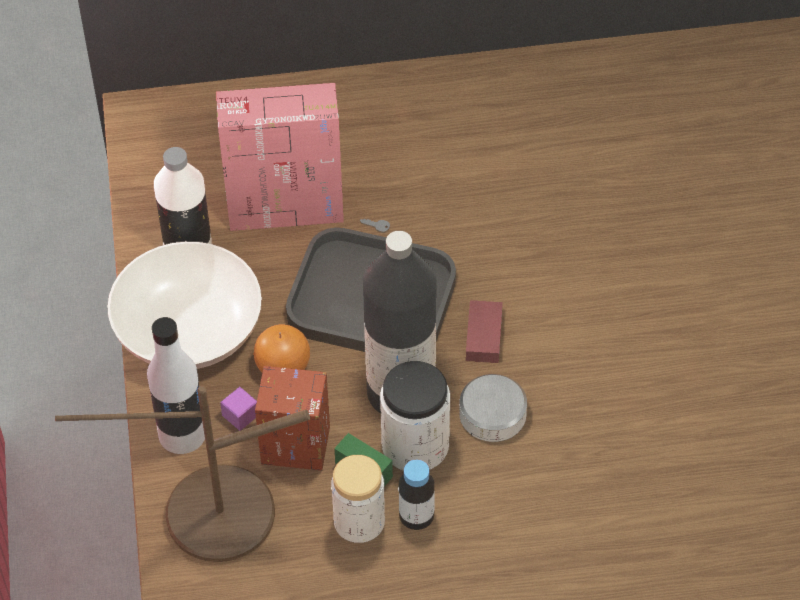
Q: What's the range from the camera to the bowl seen at (187, 295)? Write numbers in words.
A: two hundred seventy-nine centimetres
Q: Along the viewing direction, how far away is the jar seen at (415, 414)? Write numbers in words.
A: two hundred fifty-two centimetres
Q: How far is the can seen at (493, 407) away from the bowl seen at (187, 295)? Write numbers in words.
A: forty-five centimetres
